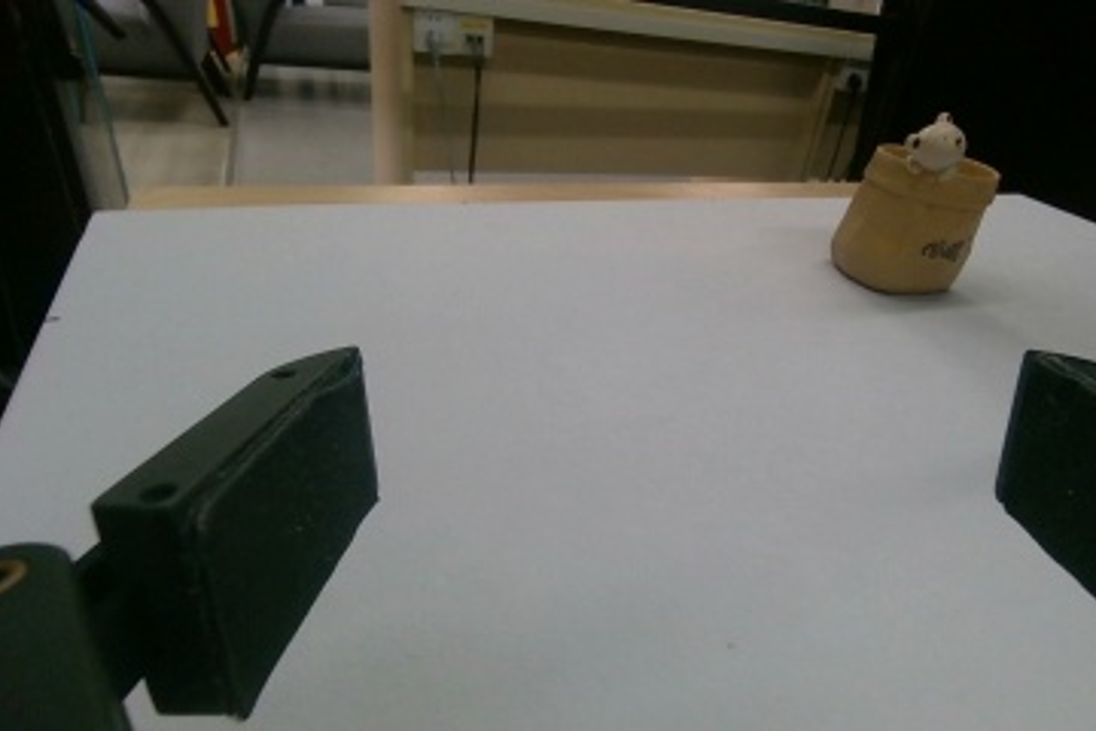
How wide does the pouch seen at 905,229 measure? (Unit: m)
0.079
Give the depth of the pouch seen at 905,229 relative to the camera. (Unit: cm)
39.6
